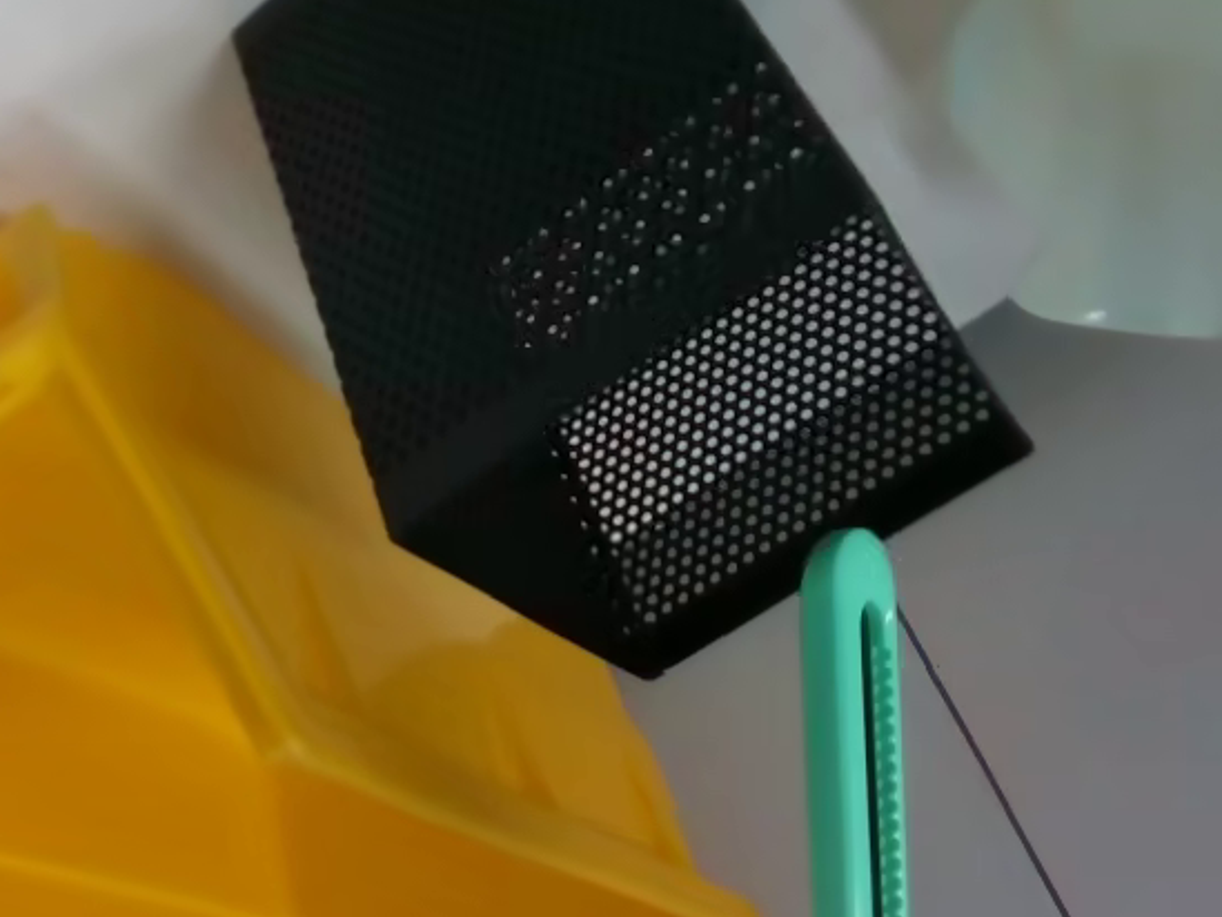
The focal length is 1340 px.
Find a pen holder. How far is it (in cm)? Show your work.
Pixel: (622, 312)
Endpoints: (350, 408), (817, 114)
Span in pixels = √((817 − 350)² + (408 − 114)²) = 552 px
Physical span ≈ 6.9 cm
Depth = focal length × physical span ÷ span in pixels = 1340 × 6.9 ÷ 552 = 16.8 cm
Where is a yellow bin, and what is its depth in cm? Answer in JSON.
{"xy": [132, 780], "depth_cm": 34.7}
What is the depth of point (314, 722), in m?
0.19
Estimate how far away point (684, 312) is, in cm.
15.4
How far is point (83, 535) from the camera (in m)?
0.31
